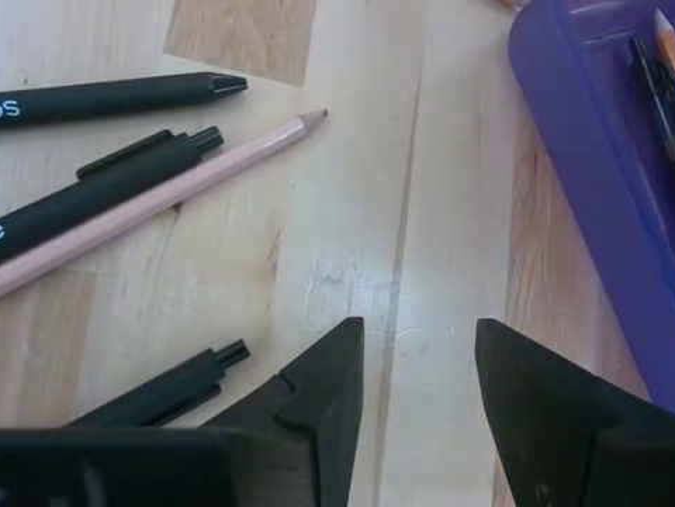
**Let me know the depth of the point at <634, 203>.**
0.146 meters

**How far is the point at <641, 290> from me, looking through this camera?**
0.158 meters

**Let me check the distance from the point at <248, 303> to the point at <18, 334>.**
0.063 meters

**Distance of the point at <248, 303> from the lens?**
0.151 meters

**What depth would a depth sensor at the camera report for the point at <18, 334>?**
0.137 meters

